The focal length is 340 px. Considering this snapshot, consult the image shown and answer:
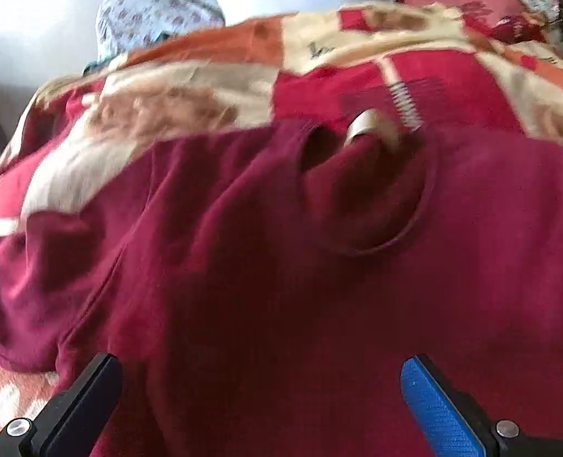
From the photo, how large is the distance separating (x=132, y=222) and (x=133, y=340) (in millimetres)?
87

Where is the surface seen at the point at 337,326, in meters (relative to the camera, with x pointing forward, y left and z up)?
(0.151, -0.027, -0.045)

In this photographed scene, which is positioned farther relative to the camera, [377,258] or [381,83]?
[381,83]

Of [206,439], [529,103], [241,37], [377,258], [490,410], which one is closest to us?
[490,410]

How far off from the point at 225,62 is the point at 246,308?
1.139 ft

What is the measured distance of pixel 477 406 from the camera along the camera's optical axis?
0.234 ft

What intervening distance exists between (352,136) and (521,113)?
22.5 centimetres

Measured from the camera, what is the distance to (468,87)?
0.276 m

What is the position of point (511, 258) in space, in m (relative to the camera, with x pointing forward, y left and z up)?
(0.142, -0.118, -0.012)

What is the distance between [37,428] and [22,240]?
0.249 m

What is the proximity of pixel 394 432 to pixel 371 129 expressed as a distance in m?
0.160

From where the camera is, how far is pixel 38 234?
200 millimetres

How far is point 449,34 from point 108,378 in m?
0.499

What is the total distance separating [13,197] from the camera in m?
0.285

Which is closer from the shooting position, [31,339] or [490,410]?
[490,410]

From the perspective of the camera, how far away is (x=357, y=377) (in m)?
0.136

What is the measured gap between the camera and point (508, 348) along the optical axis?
0.124m

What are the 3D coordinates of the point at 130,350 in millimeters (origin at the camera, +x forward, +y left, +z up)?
(153, 78, -62)

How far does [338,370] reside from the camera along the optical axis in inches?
5.48

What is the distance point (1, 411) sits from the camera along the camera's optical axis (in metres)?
0.156

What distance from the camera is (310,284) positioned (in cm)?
16.3

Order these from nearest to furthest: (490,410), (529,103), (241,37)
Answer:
(490,410), (529,103), (241,37)

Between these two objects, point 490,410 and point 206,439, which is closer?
point 490,410
